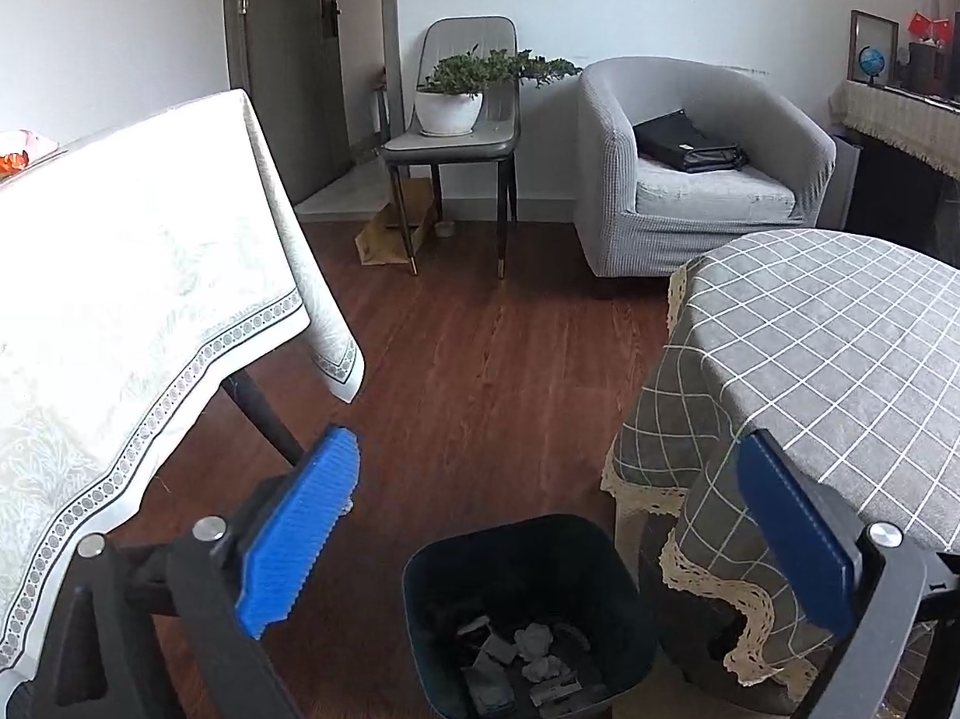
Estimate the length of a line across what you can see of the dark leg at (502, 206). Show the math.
Physical size: about 37.0 cm
Edge pixels: (501, 278), (503, 161)
Apparent size = sqrt((503 - 501)^2 + (278 - 161)^2) = 117 px
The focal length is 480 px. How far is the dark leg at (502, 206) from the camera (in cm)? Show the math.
Distance from the camera = focal length * physical size / apparent size = 480 * 37.0 / 117 = 151.8 cm
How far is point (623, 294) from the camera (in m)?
1.424
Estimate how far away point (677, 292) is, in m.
0.523
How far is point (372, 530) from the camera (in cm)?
74.1
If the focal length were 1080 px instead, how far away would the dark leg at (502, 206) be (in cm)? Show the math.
Distance from the camera = focal length * physical size / apparent size = 1080 * 37.0 / 117 = 341.5 cm
